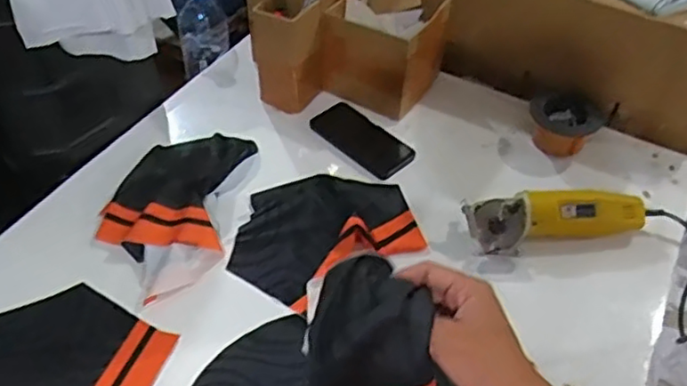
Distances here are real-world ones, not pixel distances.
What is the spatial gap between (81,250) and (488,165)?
59.9 centimetres

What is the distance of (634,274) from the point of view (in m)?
0.840

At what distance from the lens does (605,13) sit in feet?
3.146

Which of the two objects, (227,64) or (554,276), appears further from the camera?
(227,64)

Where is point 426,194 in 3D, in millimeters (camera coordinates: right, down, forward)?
(117, 2, 905)

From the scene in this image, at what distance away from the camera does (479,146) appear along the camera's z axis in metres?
0.999

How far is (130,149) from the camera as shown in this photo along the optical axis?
0.940 meters

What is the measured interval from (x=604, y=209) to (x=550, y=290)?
13.5cm

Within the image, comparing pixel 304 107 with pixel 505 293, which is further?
pixel 304 107

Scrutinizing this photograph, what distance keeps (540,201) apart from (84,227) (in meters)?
0.611

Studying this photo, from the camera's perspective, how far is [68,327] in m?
0.777

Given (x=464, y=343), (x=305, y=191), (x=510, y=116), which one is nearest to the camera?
(x=464, y=343)

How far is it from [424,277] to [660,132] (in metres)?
0.771

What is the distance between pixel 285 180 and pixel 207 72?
30.5 cm

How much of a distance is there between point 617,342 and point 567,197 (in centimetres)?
19.5

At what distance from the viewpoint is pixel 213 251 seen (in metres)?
0.832

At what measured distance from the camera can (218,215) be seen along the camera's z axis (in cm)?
87.9

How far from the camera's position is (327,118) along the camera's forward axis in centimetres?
102.6

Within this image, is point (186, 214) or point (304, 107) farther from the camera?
point (304, 107)

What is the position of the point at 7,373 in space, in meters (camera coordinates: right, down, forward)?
(-0.385, 0.208, 0.736)

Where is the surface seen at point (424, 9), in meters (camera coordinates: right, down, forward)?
(0.131, -0.299, 1.045)

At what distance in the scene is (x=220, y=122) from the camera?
1.013 metres

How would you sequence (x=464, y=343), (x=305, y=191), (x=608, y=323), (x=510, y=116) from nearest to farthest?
(x=464, y=343) → (x=608, y=323) → (x=305, y=191) → (x=510, y=116)
